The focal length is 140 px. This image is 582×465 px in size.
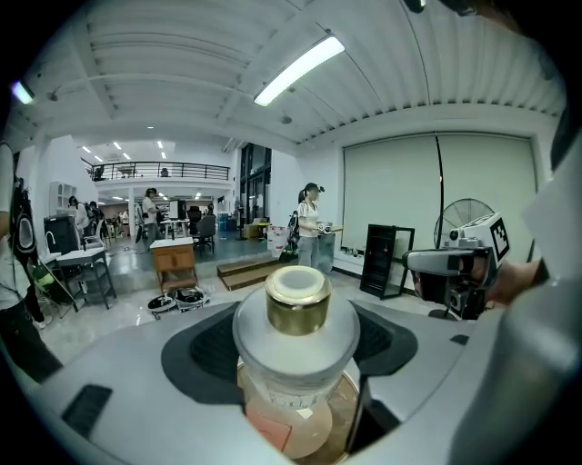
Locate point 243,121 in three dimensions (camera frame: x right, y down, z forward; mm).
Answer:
(-923, -2142, 2091)

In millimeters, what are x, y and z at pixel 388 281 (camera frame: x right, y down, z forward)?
(1403, 697, 1706)

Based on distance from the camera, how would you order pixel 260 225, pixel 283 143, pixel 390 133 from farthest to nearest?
pixel 260 225 > pixel 283 143 > pixel 390 133

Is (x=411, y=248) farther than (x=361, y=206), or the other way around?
(x=361, y=206)

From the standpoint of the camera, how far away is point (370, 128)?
183.7 centimetres

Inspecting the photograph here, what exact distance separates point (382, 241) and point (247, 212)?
5.461 metres

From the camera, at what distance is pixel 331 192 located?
8.899 feet

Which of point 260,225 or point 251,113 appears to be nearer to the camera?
point 251,113

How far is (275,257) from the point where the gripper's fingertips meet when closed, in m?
2.950

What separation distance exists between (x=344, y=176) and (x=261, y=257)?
2.451 m

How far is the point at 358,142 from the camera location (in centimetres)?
223.2

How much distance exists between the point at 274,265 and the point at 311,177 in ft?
7.040

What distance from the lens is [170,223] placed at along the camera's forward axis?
89.75 inches

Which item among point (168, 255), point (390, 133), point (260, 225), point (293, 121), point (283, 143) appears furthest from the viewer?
point (260, 225)

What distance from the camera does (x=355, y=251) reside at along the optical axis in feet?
8.334

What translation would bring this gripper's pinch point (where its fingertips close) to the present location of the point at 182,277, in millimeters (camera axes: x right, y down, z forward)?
(-1842, 672, 1781)

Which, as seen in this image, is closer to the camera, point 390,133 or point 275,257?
point 390,133

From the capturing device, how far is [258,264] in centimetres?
259.9

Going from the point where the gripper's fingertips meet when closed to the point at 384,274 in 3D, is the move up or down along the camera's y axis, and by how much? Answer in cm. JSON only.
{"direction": "down", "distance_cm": 53.1}

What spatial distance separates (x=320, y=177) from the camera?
9.361 feet

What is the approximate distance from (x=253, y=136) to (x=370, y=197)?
101.78 inches

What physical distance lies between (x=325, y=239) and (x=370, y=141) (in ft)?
6.842

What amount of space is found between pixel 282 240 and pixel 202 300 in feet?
6.480

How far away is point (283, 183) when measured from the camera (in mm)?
3806

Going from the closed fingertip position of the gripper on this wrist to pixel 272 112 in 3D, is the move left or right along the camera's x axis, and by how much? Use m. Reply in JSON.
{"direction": "left", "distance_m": 0.346}

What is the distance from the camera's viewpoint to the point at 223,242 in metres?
3.811

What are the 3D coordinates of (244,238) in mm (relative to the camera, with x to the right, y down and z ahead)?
(-1605, 141, 4465)
